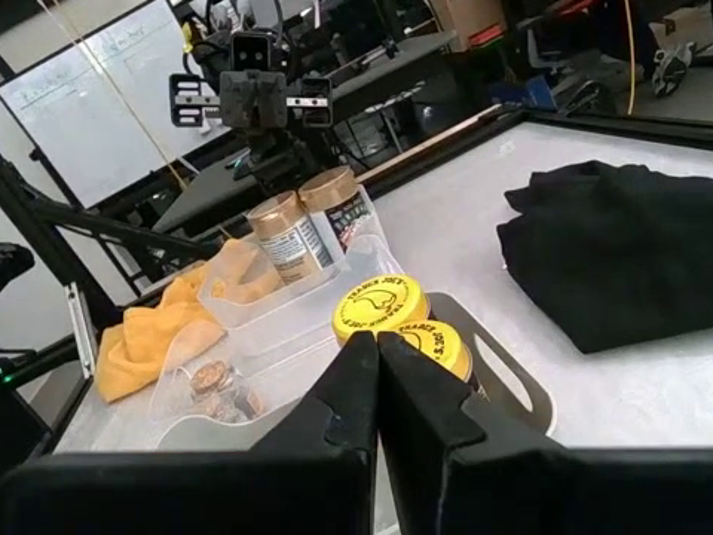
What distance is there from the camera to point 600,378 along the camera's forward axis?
28.9 cm

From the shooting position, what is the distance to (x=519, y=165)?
0.612 m

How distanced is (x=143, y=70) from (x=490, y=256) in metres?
2.823

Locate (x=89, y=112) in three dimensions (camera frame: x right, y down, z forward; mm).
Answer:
(-1527, -888, 2681)

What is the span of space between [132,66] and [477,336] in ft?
9.821

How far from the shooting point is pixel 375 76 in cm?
102.5

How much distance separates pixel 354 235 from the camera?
0.497 metres

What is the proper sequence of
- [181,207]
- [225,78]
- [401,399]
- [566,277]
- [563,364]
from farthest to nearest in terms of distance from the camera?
[181,207]
[225,78]
[566,277]
[563,364]
[401,399]

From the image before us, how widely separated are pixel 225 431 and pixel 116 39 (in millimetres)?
2958

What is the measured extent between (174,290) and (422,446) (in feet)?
1.985

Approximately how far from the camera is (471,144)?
2.488ft

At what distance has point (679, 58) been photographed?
2.805 meters

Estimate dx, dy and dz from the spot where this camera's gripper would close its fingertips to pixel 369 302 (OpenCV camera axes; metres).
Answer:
(0.001, -0.002, 0.135)

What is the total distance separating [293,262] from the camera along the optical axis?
1.654ft

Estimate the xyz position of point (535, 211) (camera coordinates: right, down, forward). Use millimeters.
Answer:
(144, -45, 397)

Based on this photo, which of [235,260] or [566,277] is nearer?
[566,277]

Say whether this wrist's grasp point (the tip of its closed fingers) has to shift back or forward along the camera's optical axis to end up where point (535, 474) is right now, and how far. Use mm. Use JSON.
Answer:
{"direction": "back", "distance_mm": 70}

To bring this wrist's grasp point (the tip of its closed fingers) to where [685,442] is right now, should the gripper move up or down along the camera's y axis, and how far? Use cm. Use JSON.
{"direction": "down", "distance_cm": 6.5}

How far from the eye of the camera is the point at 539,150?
0.622m

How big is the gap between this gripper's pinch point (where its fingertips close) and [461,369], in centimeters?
8.3

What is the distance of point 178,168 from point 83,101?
623 mm

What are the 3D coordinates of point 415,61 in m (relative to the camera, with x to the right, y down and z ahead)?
(0.122, -0.432, 1.021)

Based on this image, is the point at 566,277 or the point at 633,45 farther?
the point at 633,45

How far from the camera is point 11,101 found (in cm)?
258.5

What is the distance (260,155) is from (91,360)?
1.305 ft

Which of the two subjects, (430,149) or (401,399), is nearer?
(401,399)

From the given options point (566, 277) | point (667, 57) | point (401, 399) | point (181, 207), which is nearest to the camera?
point (401, 399)
